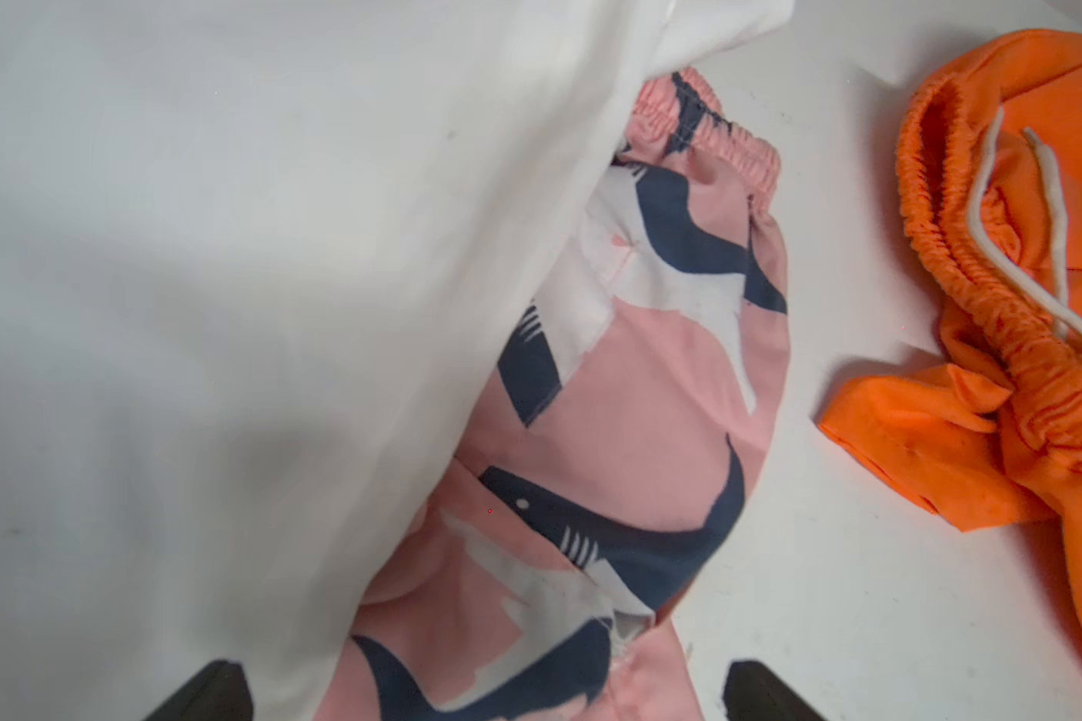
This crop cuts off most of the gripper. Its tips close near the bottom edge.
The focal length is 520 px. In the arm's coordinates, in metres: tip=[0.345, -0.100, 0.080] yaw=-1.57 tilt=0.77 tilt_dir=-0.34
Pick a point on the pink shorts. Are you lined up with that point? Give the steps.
Pink shorts: at (624, 388)
Going straight down, the gripper lands at: (438, 637)
Error right in the picture ≈ 0.053 m
Error up in the picture ≈ 0.064 m
Picture right, in the arm's axes = (cos(yaw), sin(yaw)) = (cos(-1.57), sin(-1.57)) = (0.001, -1.000)
Picture up, in the arm's axes = (-sin(yaw), cos(yaw)) = (1.000, 0.001)
Move = error right × picture right + error up × picture up = 0.053 × (0.001, -1.000) + 0.064 × (1.000, 0.001) = (0.064, -0.053) m
New position = tip + move = (0.345, -0.100) + (0.064, -0.053) = (0.409, -0.153) m
Distance to move = √(0.064² + (-0.053)²) = 0.083 m
Lined up (within 0.02 m)? 0.083 ≥ 0.02, so no
